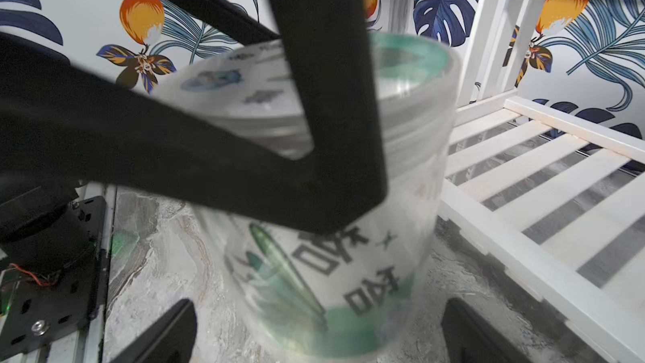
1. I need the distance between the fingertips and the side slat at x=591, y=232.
Something like 7.9 in.
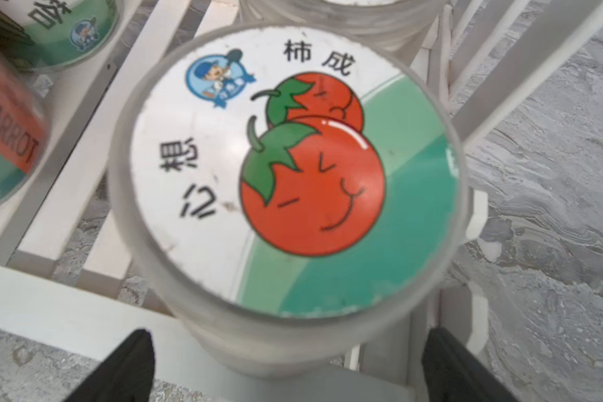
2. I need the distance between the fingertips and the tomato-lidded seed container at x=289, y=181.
Something like 1.9 in.
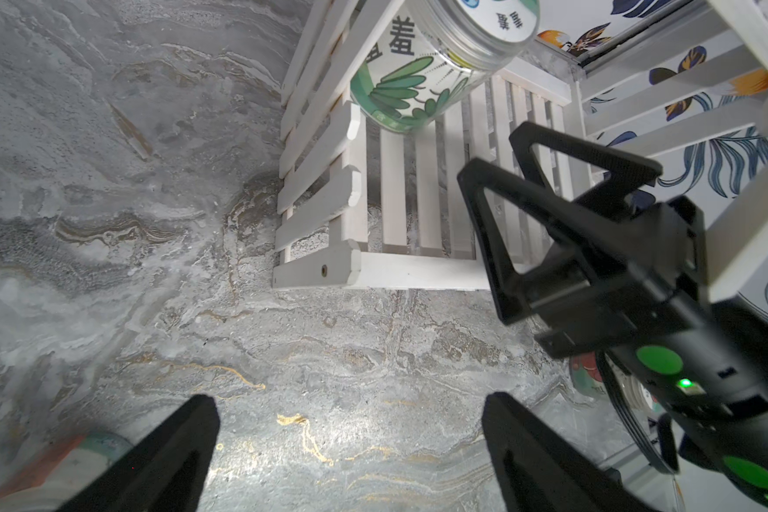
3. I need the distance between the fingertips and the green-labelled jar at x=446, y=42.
Something like 6.3 in.
